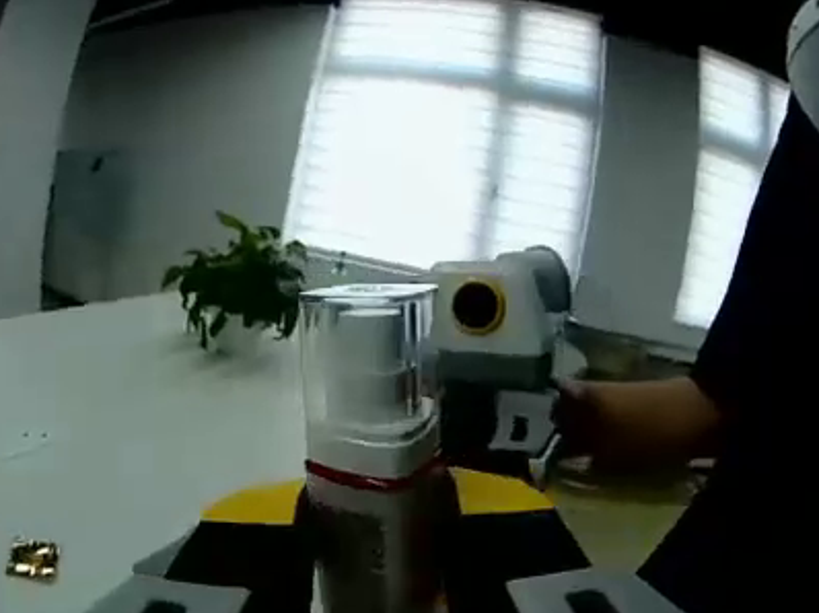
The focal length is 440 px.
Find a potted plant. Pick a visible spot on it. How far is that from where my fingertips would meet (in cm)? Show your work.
Where the fingertips would meet: pixel (364, 443), depth ≈ 12.4 cm
Potted plant: pixel (237, 291), depth ≈ 101.1 cm
Forward = object depth − fingertip depth = 101.1 − 12.4 = 88.7 cm
Right of the fingertips ≈ -32.2 cm
Down from the fingertips ≈ -1.2 cm
Total distance = √(forward² + right² + down²) = √(88.7² + (-32.2)² + (-1.2)²) = 94.4 cm
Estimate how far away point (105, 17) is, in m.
2.90
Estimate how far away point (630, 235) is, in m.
2.16
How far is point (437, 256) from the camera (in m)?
2.51
